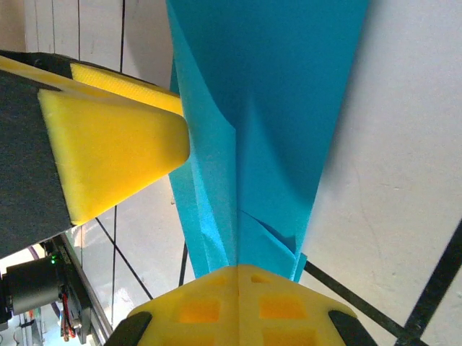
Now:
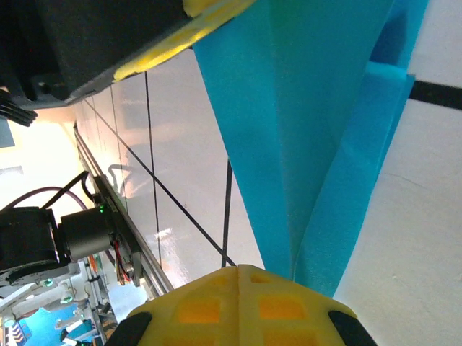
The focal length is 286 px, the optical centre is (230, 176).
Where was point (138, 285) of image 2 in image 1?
[84, 342]
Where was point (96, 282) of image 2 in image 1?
[29, 328]
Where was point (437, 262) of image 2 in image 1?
out of view
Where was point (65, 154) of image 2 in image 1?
hidden
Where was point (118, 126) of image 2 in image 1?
hidden
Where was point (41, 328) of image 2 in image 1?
out of view
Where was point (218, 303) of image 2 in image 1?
on the gripper
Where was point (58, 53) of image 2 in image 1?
moved
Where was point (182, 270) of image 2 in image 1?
hidden
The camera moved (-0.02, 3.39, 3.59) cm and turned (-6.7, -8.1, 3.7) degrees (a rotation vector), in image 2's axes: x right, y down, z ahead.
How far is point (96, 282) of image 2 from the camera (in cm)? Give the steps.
In image 1: (29, 328)
Lens distortion: small
Without the rotation = (29, 328) rotated by (6.7, 8.1, -3.7) degrees = (100, 287)
Parallax in y = 287 - 282 = 5 px, too small to triangulate
Depth by eye ~ 119.9 cm
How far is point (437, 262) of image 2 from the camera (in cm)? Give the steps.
In image 1: out of view, so can't triangulate
Depth by eye ~ 6.4 cm
